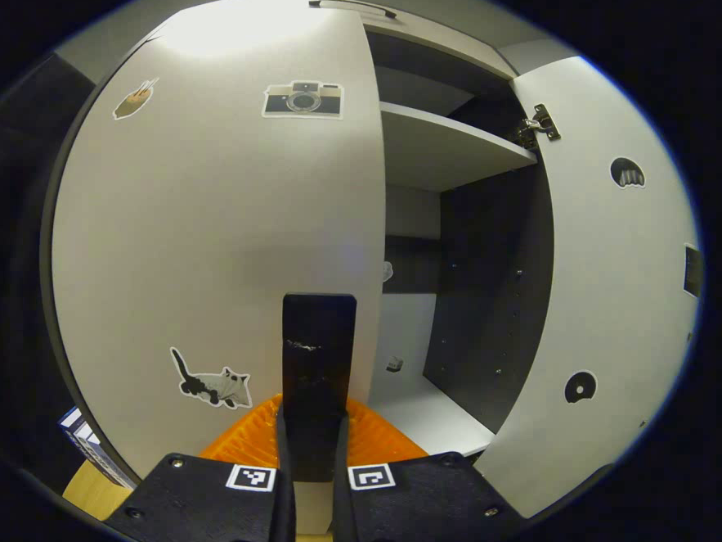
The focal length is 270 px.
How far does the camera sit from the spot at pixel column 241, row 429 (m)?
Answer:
0.089 meters
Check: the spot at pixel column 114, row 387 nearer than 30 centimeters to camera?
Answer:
Yes
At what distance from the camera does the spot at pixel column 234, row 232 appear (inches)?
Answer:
5.4 inches
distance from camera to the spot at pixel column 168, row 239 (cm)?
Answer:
12.6 centimeters
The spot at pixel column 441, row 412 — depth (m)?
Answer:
0.386 meters
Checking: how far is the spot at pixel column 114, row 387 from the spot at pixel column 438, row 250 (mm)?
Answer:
531 millimeters
